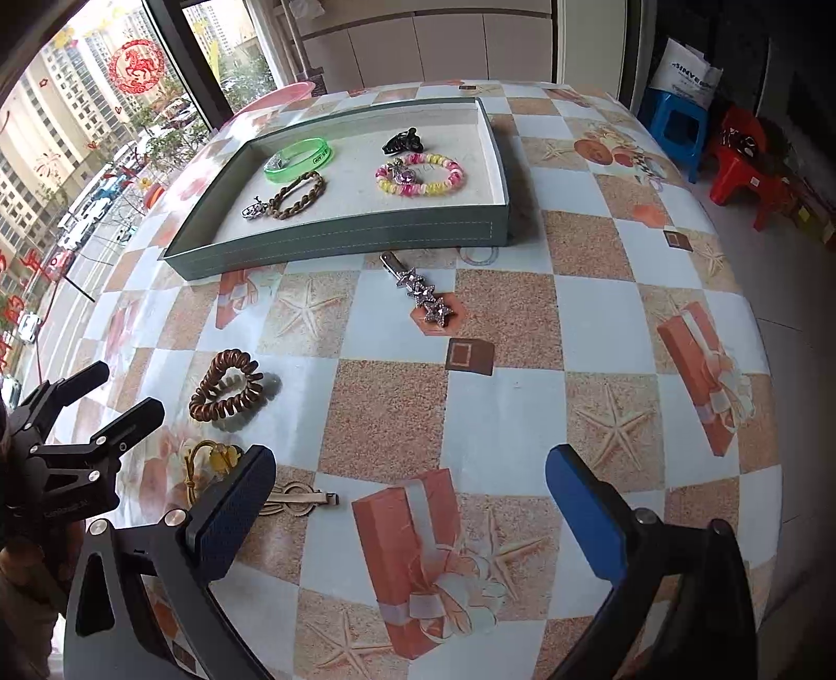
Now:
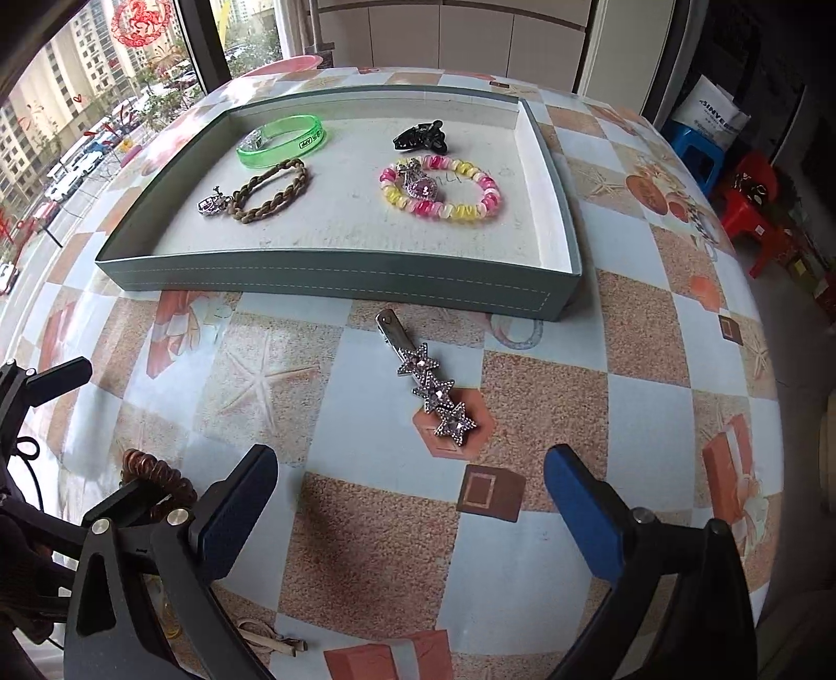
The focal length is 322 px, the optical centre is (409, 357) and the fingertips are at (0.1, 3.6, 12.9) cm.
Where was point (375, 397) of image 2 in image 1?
[384, 305]
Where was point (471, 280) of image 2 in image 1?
[437, 222]
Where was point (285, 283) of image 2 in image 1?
[317, 248]
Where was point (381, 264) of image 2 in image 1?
[379, 222]
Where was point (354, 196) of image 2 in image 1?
[359, 191]
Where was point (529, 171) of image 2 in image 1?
[486, 152]
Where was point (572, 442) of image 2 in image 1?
[528, 319]
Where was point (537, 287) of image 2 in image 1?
[482, 220]
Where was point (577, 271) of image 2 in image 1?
[506, 203]
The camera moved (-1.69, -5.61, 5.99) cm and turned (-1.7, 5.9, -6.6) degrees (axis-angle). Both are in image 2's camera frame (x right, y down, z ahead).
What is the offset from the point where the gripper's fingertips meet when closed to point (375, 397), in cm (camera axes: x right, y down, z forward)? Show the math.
Same point in image 1: (384, 305)
Lens distortion: small
Corrected for the turn = (384, 305) rotated by (1.7, -5.9, 6.6) degrees = (357, 290)
Shift in y = 290 - 397 = -107 px
Pixels from centre = 290 - 357 = -67 px
Depth = (focal length * move down - pixels from centre * move ahead) / shift = (322 * (-5.61) - (-67) * 5.99) / (-107) = (-1806.42 - (-401.33)) / (-107) = -1405.09 / (-107) = 13.1 cm
Right of the camera = (x - centre x) * depth / focal length = (375 - 409) * 13.1 / 322 = -1.4 cm
Down from the camera = (y - centre y) * depth / focal length = (397 - 357) * 13.1 / 322 = 1.6 cm
From the fingertips = (right, down, depth) - fingertips = (-1.4, 1.6, 13.1) - (0.1, 3.6, 12.9) = (-1.5, -2.0, 0.2) cm
Between the fingers? no
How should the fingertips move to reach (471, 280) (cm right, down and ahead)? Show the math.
Same point in image 1: (437, 222)
Lens distortion: too large to triangulate
Depth by eye ~ 12.5 cm
Right of the camera = (x - centre x) * depth / focal length = (471 - 409) * 12.5 / 322 = 2.4 cm
Down from the camera = (y - centre y) * depth / focal length = (280 - 357) * 12.5 / 322 = -3.0 cm
From the fingertips = (right, down, depth) - fingertips = (2.4, -3.0, 12.5) - (0.1, 3.6, 12.9) = (2.3, -6.6, -0.4) cm
Between the fingers? no
